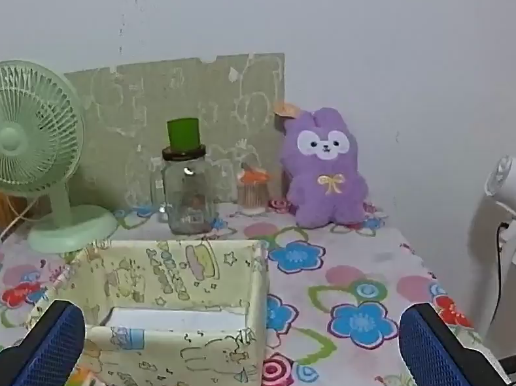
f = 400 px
Q1. Across, is the purple plush bigger than 30 cm? Reply YES or NO.
A1. NO

Q2. If you measured straight from the purple plush at pixel (318, 155) to the green fan at pixel (20, 119) with a ruler, what would you get? Roughly is fine.
A2. 47 cm

Q3. How far away from the viewer does the purple plush sit? Roughly is fine.
A3. 67 cm

Q4. Depth to the green fan, please. Roughly is fine.
A4. 51 cm

